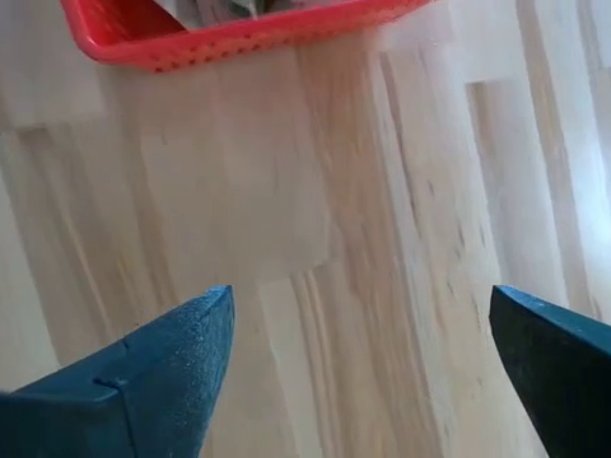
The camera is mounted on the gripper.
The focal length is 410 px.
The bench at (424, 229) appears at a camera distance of 8.5in.
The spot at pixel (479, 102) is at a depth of 8.7in.
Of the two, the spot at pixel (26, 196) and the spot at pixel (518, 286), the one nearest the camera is the spot at pixel (26, 196).
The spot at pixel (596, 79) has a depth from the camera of 9.5in.
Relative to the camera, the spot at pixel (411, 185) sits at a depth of 8.4in.
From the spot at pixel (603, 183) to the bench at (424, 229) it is 5.0in.
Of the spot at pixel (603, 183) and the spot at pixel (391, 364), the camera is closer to the spot at pixel (391, 364).
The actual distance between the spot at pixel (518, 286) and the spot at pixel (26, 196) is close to 9.7in.
